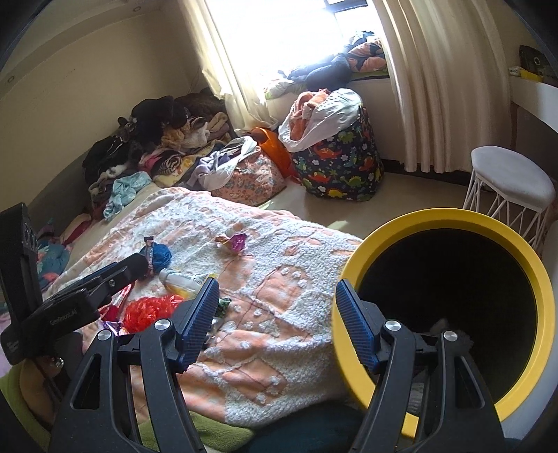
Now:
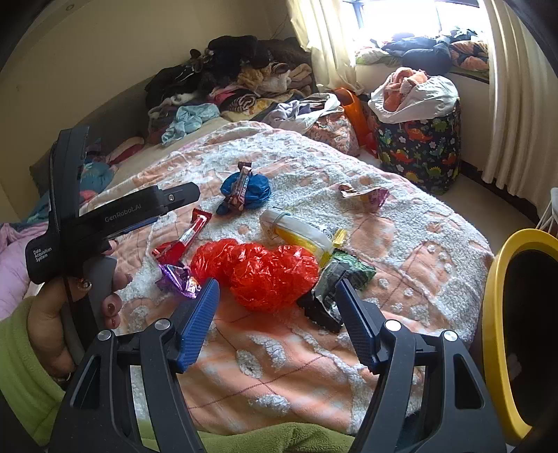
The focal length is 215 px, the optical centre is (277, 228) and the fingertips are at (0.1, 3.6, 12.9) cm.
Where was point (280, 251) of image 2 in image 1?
[163, 299]
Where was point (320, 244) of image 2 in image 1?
[191, 290]
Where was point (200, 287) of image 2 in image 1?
[128, 333]
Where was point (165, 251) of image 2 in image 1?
[105, 313]
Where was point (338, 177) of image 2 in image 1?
[218, 230]
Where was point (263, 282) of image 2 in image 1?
[150, 322]
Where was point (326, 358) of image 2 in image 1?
[198, 367]
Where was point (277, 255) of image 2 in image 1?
[160, 302]
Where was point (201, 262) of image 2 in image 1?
[128, 317]
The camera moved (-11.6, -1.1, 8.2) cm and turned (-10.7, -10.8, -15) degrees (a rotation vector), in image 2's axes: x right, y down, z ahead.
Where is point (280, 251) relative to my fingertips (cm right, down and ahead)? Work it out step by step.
In image 1: (163, 299)
Lens distortion: too large to triangulate
Depth ≈ 19.0 cm
Right of the camera = (x - centre x) * depth / focal length = (280 - 277) * 19.0 / 215 = 0.3 cm
Down from the camera = (y - centre y) * depth / focal length = (251 - 228) * 19.0 / 215 = 2.0 cm
Offset = (right, down, depth) - fingertips = (0.3, 2.0, 19.0) - (0.1, 3.6, 12.9) = (0.2, -1.6, 6.1) cm
Between the fingers? no
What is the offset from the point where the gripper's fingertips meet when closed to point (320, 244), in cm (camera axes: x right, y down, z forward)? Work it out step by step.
In image 1: (191, 290)
Lens distortion: too large to triangulate
Depth ≈ 20.7 cm
Right of the camera = (x - centre x) * depth / focal length = (320 - 277) * 20.7 / 215 = 4.1 cm
Down from the camera = (y - centre y) * depth / focal length = (244 - 228) * 20.7 / 215 = 1.5 cm
Offset = (right, down, depth) - fingertips = (4.1, 1.5, 20.7) - (0.1, 3.6, 12.9) = (4.0, -2.1, 7.8) cm
Between the fingers? no
